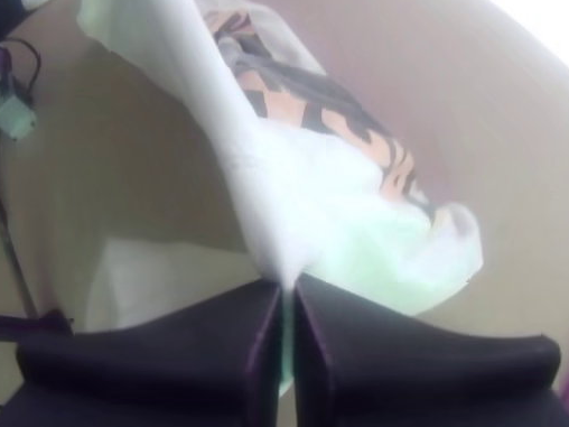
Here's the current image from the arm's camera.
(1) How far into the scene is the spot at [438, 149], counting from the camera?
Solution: 39.2 cm
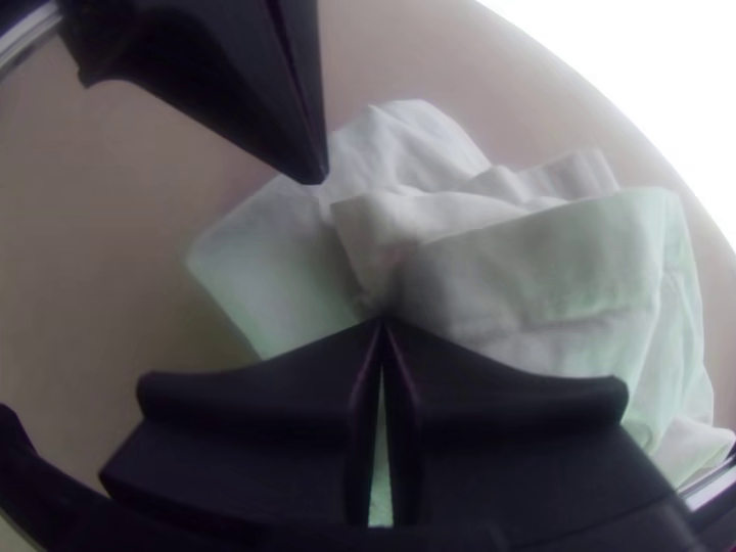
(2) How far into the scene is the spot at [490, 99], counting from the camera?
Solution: 25.1 cm
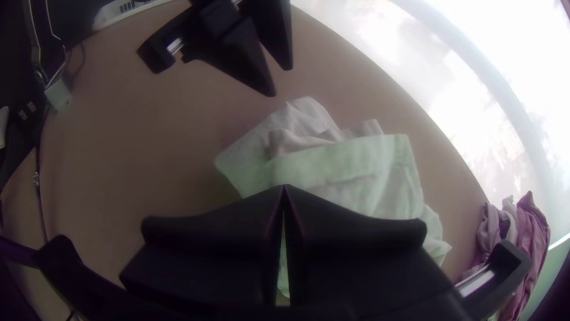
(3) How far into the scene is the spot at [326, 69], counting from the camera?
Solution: 38.5 cm
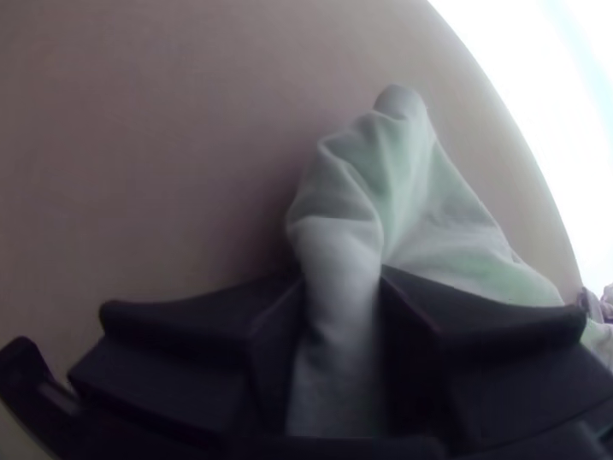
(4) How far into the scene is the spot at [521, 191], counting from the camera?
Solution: 22.7 cm
